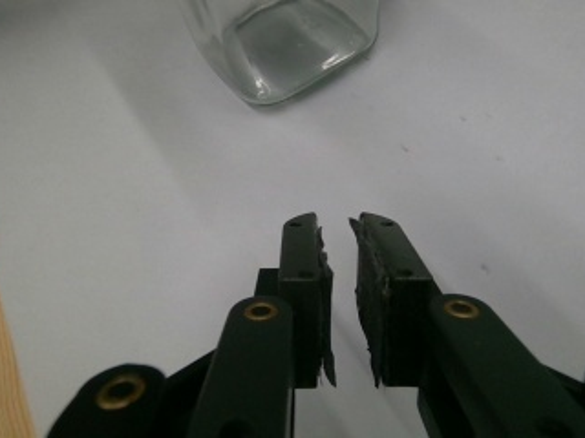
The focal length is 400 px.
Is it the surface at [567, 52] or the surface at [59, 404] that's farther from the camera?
The more distant is the surface at [567, 52].

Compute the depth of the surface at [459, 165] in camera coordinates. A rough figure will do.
Roughly 15 centimetres.

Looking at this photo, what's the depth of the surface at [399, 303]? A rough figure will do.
Somewhere near 7 centimetres.

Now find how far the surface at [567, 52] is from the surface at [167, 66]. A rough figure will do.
My estimate is 18 centimetres.

